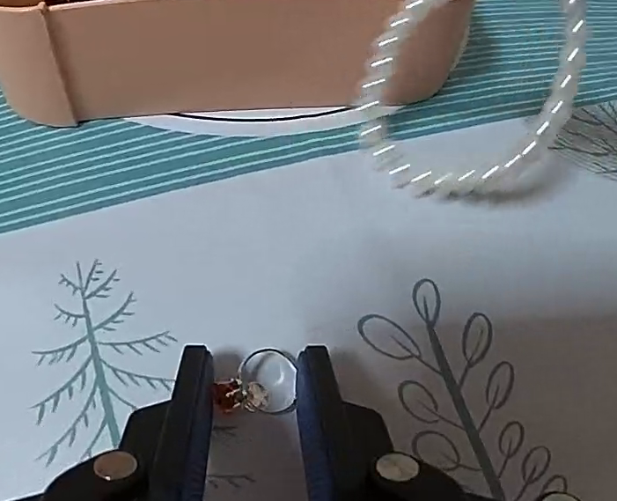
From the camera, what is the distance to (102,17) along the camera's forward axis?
13.3 centimetres

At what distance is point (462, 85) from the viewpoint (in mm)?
196

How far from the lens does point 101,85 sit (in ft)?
0.511

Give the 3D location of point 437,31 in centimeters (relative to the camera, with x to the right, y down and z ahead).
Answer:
(4.2, -6.9, 15.9)

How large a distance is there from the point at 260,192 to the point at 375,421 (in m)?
0.088

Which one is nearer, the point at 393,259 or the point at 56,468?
the point at 56,468

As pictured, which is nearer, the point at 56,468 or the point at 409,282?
the point at 56,468

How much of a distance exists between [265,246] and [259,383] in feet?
0.129

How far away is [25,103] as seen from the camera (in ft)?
0.516

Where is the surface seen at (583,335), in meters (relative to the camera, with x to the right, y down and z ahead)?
(0.083, 0.026, 0.147)

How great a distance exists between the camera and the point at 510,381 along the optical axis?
0.453 ft

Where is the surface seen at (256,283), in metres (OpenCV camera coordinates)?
(-0.014, 0.009, 0.144)

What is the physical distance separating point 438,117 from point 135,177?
0.348 feet

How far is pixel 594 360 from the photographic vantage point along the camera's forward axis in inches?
5.66

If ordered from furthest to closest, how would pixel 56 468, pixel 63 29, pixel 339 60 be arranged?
pixel 339 60 > pixel 63 29 > pixel 56 468

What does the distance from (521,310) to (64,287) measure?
0.129 metres

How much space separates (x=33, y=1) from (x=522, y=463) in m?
0.235

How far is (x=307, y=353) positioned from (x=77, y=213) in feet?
0.270

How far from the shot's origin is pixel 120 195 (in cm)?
15.4

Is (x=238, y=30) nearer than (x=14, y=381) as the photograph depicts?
No

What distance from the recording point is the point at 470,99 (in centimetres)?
19.2

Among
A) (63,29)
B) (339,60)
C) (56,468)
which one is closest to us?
(56,468)

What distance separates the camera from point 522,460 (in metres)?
0.127
